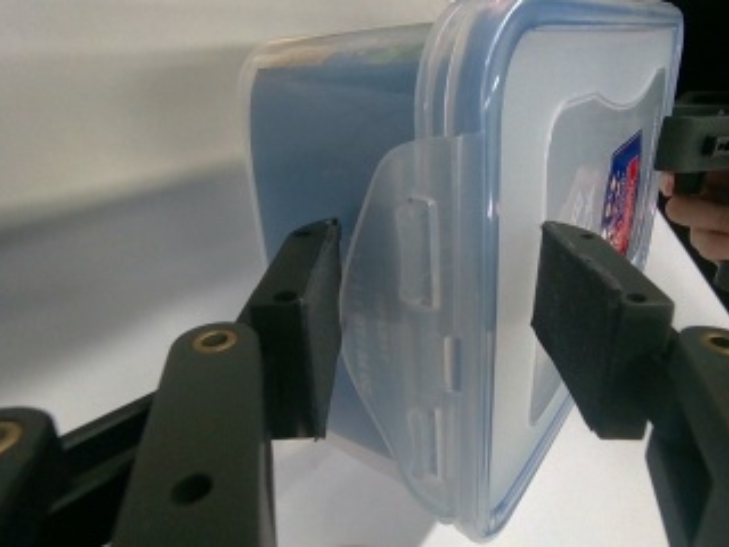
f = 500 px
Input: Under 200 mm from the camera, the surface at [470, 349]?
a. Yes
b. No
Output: a
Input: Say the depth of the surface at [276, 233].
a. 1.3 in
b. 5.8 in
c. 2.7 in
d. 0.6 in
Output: b
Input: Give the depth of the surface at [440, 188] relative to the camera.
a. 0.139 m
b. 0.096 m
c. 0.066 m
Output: b
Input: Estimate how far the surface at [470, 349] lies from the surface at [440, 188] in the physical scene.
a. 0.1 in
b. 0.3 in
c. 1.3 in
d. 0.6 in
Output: c
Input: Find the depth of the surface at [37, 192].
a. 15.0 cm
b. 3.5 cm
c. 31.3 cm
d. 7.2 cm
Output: a
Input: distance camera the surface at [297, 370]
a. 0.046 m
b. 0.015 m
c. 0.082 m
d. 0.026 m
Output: c
